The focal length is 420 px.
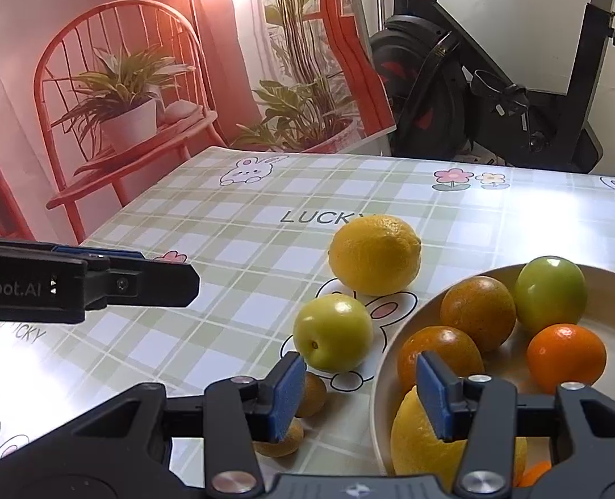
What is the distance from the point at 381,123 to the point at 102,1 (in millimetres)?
835

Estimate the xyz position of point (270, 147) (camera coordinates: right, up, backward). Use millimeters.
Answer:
(-98, 260, -1062)

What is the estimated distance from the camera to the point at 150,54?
811 millimetres

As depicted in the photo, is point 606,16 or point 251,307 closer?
point 251,307

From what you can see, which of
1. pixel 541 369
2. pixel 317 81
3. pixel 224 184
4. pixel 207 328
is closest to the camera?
pixel 541 369

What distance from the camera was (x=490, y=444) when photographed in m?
0.06

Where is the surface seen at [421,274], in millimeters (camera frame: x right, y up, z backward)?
(82, -18, -298)

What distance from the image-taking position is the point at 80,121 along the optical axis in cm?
77.0

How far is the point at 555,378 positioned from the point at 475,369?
0.04 metres

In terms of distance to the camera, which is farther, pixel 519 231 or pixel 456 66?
pixel 456 66

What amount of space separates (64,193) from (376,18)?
107.7cm

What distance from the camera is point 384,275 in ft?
0.86

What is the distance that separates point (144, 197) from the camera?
0.55 meters

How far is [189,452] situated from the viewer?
220 mm

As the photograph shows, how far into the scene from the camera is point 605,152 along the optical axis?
979 millimetres

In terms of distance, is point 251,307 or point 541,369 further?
point 251,307

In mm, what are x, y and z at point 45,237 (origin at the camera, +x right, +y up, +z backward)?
(-574, 29, -799)

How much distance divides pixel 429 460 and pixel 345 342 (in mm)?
92

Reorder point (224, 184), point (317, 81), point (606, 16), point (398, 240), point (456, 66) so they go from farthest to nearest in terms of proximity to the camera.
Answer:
point (317, 81) > point (456, 66) > point (606, 16) > point (224, 184) > point (398, 240)

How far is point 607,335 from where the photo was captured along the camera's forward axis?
0.660ft

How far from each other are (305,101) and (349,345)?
0.98 meters

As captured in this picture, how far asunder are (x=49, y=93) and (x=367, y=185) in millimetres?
700

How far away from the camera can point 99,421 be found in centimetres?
7.3
